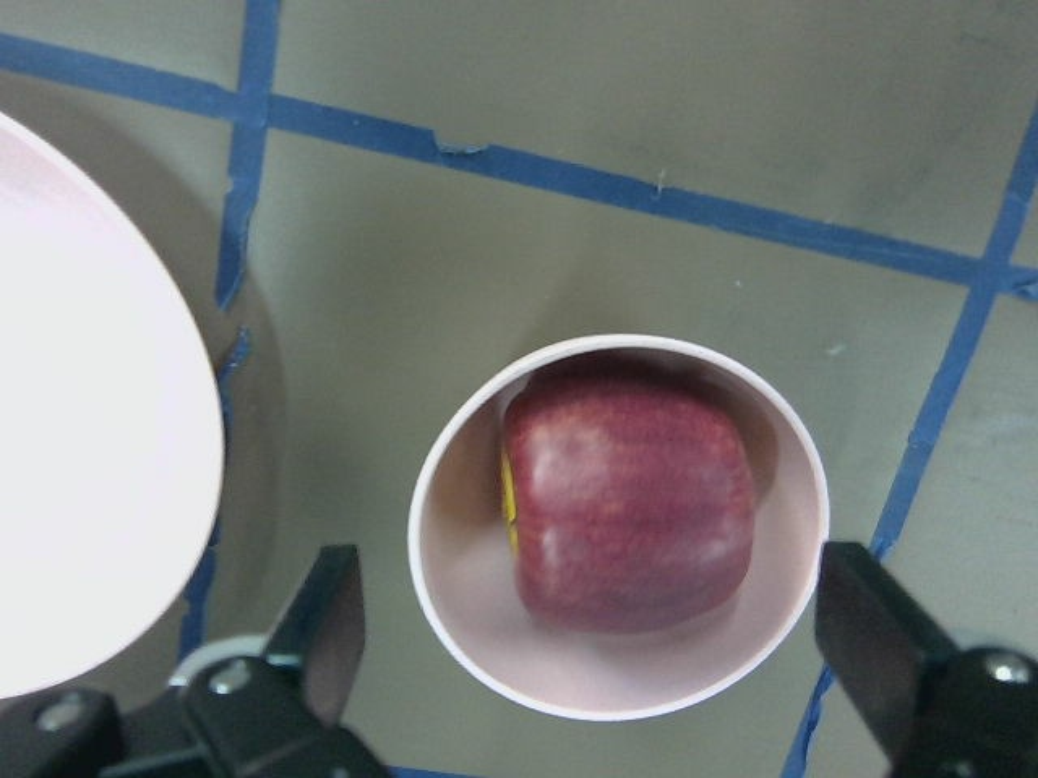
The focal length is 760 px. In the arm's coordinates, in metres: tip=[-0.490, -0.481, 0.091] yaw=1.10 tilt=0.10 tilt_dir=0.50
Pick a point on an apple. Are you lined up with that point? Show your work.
Apple: at (628, 477)
Where the gripper would land: (566, 491)
Offset right in the image ≈ 0.017 m
Offset up in the image ≈ 0.003 m
Image right, in the arm's axes = (cos(yaw), sin(yaw)) = (cos(1.10), sin(1.10)) = (0.454, 0.891)
Image up, in the arm's axes = (-sin(yaw), cos(yaw)) = (-0.891, 0.454)
Move = offset right * image right + offset up * image up = 0.017 * (0.454, 0.891) + 0.003 * (-0.891, 0.454) = (0.005, 0.017) m
New position = tip + move = (-0.490, -0.481) + (0.005, 0.017) = (-0.485, -0.464) m
Distance to move = sqrt(0.005^2 + 0.017^2) = 0.018 m
Lined up (within 0.02 m)? 0.018 < 0.02, so yes
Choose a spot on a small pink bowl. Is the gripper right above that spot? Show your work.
Small pink bowl: at (586, 676)
Where the gripper would land: (566, 491)
Offset right in the image ≈ 0.008 m
Offset up in the image ≈ -0.073 m
Image right, in the arm's axes = (cos(yaw), sin(yaw)) = (cos(1.10), sin(1.10)) = (0.454, 0.891)
Image up, in the arm's axes = (-sin(yaw), cos(yaw)) = (-0.891, 0.454)
Move = offset right * image right + offset up * image up = 0.008 * (0.454, 0.891) + (-0.073) * (-0.891, 0.454) = (0.069, -0.026) m
New position = tip + move = (-0.490, -0.481) + (0.069, -0.026) = (-0.421, -0.507) m
Distance to move = sqrt(0.069^2 + (-0.026)^2) = 0.074 m
Lined up (within 0.02 m)? 0.074 >= 0.02, so no
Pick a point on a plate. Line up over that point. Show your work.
Plate: at (109, 401)
Where the gripper would land: (566, 491)
Offset right in the image ≈ -0.141 m
Offset up in the image ≈ 0.014 m
Image right, in the arm's axes = (cos(yaw), sin(yaw)) = (cos(1.10), sin(1.10)) = (0.454, 0.891)
Image up, in the arm's axes = (-sin(yaw), cos(yaw)) = (-0.891, 0.454)
Move = offset right * image right + offset up * image up = -0.141 * (0.454, 0.891) + 0.014 * (-0.891, 0.454) = (-0.076, -0.119) m
New position = tip + move = (-0.490, -0.481) + (-0.076, -0.119) = (-0.566, -0.600) m
Distance to move = sqrt((-0.076)^2 + (-0.119)^2) = 0.141 m
Lined up before moving (within 0.02 m)? 0.141 >= 0.02, so no
